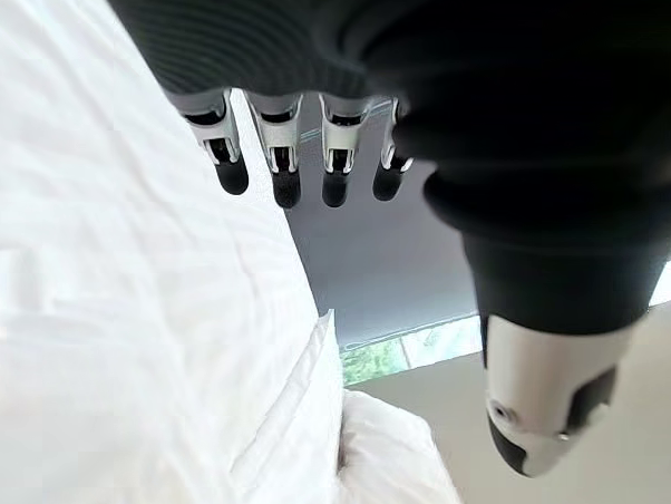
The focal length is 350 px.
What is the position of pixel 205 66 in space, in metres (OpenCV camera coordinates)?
(-0.027, -0.039, 0.075)

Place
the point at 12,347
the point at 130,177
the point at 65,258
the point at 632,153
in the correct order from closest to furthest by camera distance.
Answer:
the point at 632,153
the point at 12,347
the point at 65,258
the point at 130,177

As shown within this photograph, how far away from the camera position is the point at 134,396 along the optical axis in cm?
23.3

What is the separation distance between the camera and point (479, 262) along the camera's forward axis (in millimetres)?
77

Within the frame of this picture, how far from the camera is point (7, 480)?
0.477 ft

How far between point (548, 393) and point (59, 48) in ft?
1.19

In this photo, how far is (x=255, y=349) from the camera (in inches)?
18.24

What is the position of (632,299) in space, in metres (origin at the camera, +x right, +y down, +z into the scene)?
(0.055, 0.009, 0.064)

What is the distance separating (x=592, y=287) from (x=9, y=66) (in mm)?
311

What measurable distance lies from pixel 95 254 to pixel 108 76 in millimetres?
178

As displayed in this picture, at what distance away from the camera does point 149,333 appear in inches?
10.54

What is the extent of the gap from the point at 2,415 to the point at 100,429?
2.26 inches

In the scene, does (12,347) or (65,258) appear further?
(65,258)

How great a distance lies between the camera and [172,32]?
0.07m

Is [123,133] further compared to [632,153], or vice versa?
[123,133]

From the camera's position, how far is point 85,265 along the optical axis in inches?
8.97

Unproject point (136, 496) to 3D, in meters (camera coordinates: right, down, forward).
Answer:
(-0.126, 0.154, 0.208)

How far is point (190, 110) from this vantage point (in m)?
0.10

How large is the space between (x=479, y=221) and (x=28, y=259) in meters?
0.23

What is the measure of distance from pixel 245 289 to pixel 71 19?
327 millimetres

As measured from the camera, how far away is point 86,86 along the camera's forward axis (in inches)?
11.09

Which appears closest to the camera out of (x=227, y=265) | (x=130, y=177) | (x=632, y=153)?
(x=632, y=153)

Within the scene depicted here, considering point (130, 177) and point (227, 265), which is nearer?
point (130, 177)
